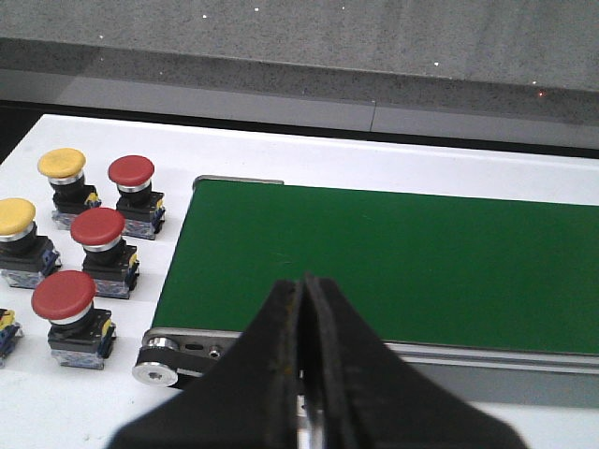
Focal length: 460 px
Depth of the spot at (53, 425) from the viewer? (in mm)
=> Approx. 311 millimeters.
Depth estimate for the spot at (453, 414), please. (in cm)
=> Approx. 6 centimeters.
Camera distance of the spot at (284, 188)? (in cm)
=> Approx. 40 centimeters.
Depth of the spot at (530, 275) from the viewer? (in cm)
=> Approx. 35 centimeters.
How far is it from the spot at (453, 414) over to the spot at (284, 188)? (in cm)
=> Approx. 34 centimeters.
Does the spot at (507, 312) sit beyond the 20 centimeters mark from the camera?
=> Yep.
